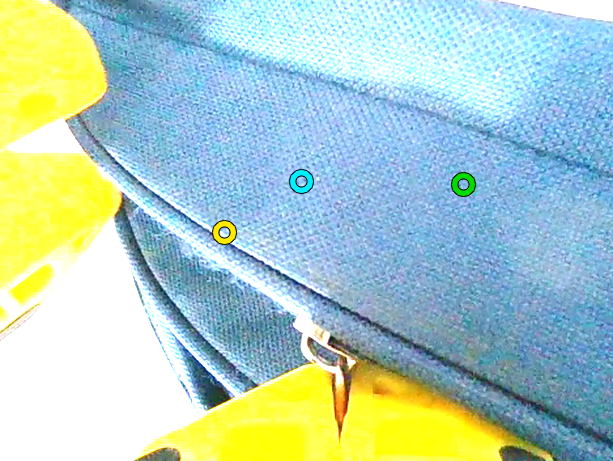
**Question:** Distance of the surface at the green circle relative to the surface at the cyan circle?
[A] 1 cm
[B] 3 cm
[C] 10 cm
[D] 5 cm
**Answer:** B

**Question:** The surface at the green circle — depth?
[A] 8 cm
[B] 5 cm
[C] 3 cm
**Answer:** A

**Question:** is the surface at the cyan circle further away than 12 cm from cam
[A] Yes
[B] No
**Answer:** B

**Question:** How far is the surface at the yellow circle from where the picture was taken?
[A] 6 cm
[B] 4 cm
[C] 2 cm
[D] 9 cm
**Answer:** D

